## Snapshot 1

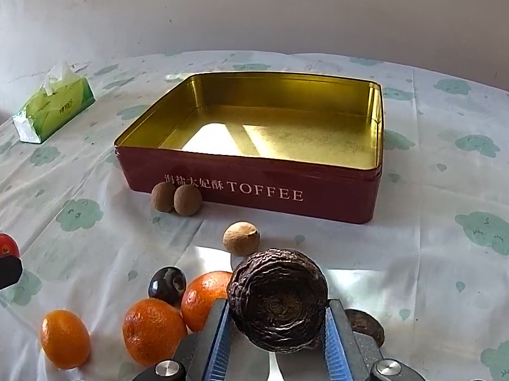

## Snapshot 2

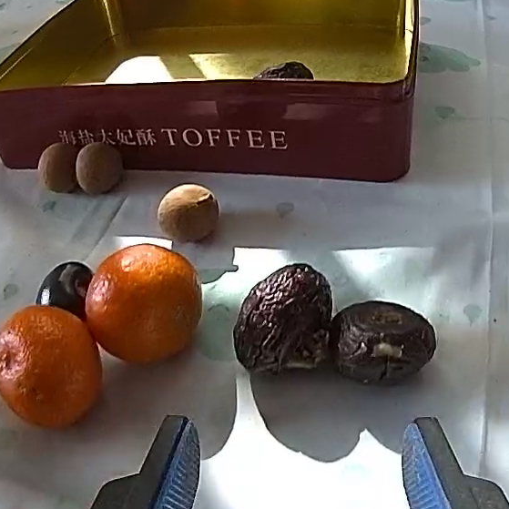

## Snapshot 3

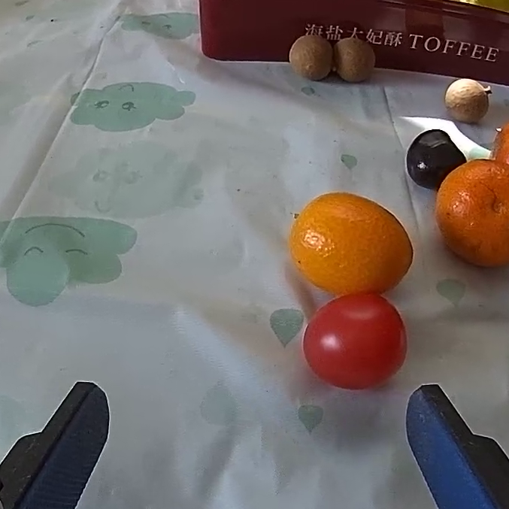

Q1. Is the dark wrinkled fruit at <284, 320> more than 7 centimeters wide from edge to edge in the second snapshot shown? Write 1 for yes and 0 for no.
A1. 0

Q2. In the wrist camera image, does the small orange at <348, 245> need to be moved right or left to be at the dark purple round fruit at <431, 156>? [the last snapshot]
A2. Right

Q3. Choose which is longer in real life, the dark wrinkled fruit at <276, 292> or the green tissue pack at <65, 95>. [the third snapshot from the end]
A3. The green tissue pack

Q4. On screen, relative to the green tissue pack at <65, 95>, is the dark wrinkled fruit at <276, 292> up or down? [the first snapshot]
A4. Down

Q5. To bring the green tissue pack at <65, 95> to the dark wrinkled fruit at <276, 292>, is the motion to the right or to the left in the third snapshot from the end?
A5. Right

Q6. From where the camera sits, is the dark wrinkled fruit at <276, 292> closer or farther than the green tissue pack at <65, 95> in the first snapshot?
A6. Closer

